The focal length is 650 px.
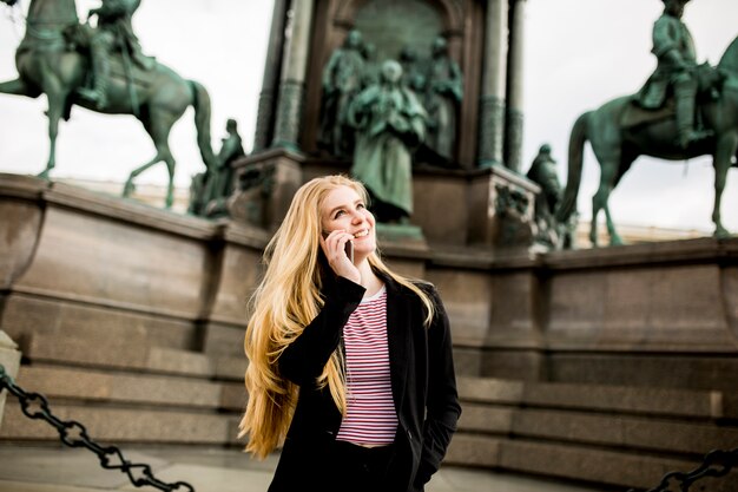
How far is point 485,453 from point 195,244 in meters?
4.35

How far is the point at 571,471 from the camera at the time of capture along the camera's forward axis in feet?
17.4

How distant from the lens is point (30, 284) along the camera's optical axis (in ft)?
21.7

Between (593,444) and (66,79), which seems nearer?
(593,444)

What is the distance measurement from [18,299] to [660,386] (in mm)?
6510

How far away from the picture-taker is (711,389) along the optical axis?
6344 millimetres

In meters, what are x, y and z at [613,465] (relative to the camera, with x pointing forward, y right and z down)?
(5.11, 1.91, 1.71)

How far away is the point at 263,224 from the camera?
30.2 feet

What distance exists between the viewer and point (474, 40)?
1102cm

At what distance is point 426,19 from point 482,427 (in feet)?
25.3

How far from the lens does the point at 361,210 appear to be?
185 cm

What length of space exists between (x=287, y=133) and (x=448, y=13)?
3.65m

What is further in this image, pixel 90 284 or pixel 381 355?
pixel 90 284

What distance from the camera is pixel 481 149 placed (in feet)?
33.2

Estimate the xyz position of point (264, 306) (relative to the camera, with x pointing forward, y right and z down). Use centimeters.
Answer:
(185, -29, 17)

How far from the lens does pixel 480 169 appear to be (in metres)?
9.62

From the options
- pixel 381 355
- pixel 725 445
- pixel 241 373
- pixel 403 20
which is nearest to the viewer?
pixel 381 355

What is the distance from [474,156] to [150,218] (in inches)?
202

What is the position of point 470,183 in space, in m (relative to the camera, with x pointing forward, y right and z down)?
(9.72, 1.51, -0.93)

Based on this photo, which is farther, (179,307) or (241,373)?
(179,307)

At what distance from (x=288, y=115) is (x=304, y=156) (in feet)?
2.41

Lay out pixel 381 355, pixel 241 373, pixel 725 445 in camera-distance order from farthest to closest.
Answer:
pixel 241 373
pixel 725 445
pixel 381 355

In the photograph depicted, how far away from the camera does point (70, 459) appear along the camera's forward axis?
15.2 feet
